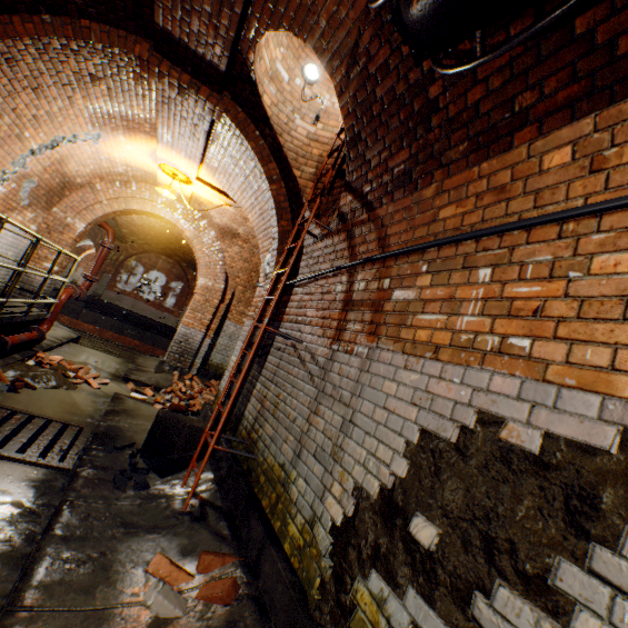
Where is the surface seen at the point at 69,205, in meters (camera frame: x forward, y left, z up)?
(9.06, 5.99, 2.67)

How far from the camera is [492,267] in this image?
1846 mm

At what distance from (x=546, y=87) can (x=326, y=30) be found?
2087 millimetres

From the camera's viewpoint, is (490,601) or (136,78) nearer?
(490,601)

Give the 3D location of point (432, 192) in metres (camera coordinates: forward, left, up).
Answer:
(2.45, -0.83, 0.84)

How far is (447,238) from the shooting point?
85.1 inches

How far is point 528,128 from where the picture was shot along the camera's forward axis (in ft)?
5.89

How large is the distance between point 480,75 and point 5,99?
6.11 m

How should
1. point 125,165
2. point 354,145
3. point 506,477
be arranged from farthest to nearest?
point 125,165 > point 354,145 > point 506,477

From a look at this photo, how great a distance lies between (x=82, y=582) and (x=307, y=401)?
1.91m

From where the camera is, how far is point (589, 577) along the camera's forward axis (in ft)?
3.41

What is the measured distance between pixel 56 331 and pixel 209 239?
200 inches

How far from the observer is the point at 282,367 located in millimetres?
4037

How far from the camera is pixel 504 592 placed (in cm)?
121

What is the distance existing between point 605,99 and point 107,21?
5084 mm

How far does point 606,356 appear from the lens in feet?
4.06

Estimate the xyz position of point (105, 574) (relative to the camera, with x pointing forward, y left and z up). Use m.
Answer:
(2.49, 1.42, -1.78)

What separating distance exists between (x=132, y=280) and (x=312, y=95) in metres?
21.7

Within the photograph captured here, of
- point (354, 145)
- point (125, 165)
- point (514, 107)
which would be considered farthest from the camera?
point (125, 165)

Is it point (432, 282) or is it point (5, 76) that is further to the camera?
point (5, 76)

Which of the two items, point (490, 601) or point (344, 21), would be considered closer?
point (490, 601)

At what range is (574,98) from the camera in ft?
5.21

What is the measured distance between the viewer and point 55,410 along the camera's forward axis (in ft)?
17.5
